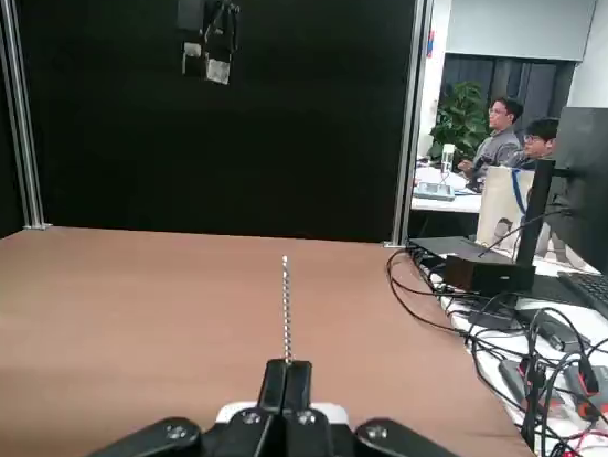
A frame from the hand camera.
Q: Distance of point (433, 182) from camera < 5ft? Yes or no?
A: no
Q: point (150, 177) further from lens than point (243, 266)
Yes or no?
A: yes
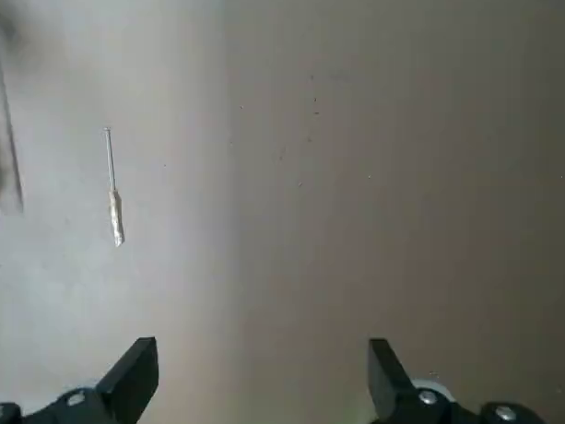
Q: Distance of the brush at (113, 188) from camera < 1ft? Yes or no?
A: no
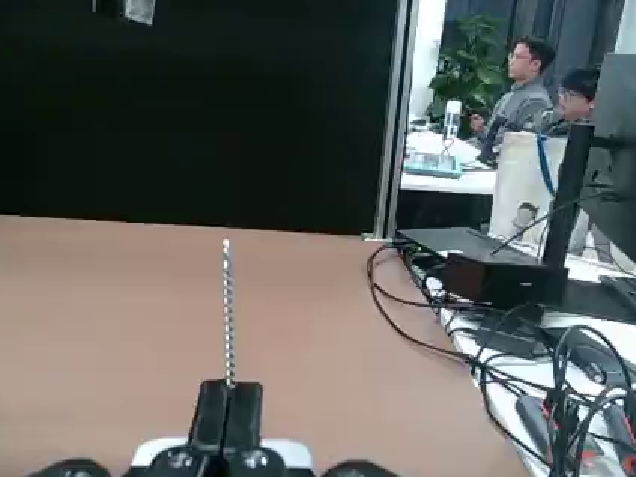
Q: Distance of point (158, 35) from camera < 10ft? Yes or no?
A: yes
